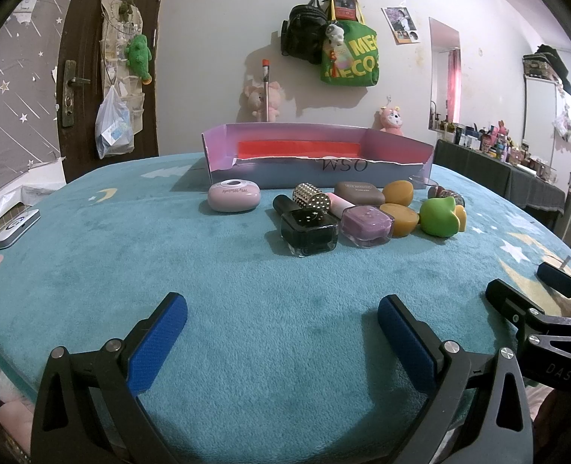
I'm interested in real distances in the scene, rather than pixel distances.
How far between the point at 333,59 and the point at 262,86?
15.78 inches

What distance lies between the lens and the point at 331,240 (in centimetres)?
15.9

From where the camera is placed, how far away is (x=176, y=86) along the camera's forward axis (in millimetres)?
1057

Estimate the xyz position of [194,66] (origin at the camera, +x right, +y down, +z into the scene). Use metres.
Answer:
(-0.516, -0.951, 1.007)

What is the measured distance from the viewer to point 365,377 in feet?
0.258

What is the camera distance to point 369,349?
91 millimetres

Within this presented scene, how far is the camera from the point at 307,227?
153 millimetres

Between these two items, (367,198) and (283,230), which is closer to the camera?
(283,230)

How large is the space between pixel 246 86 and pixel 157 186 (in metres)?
1.105

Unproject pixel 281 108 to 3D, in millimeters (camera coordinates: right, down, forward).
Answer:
(-18, -696, 1175)

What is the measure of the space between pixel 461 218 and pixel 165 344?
9.24 inches

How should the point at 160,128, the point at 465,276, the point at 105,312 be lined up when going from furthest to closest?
the point at 160,128
the point at 465,276
the point at 105,312

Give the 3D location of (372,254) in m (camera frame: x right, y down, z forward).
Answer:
(0.062, 0.016, 0.158)

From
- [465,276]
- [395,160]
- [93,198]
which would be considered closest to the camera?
[465,276]

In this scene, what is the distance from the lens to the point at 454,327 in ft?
0.310

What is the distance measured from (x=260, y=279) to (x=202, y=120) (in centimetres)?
133.2

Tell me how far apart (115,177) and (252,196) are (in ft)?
1.091

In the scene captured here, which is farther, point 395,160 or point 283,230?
point 395,160

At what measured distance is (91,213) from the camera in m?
0.211

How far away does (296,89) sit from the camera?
112.3 centimetres

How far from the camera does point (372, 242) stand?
0.167 m

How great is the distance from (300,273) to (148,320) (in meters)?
0.090

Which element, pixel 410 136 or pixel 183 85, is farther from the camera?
pixel 410 136
